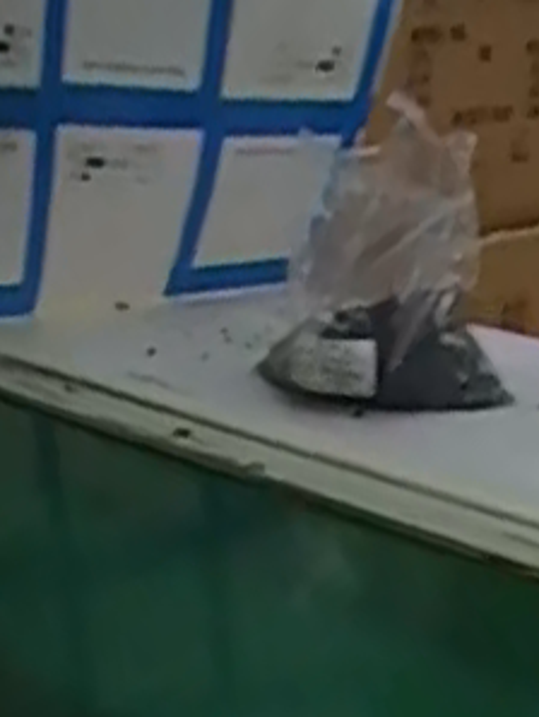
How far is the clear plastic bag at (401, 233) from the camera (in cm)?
85.6
